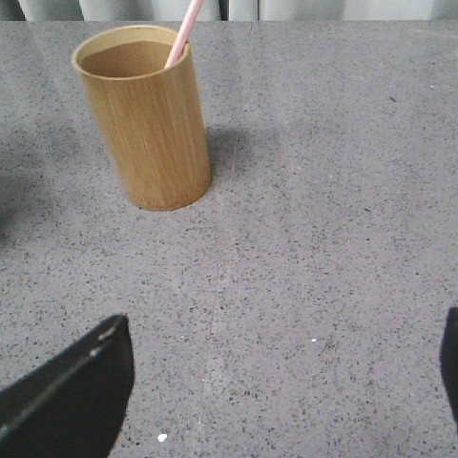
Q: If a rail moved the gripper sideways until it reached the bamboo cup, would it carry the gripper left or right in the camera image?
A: left
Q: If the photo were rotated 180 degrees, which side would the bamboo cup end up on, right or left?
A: right
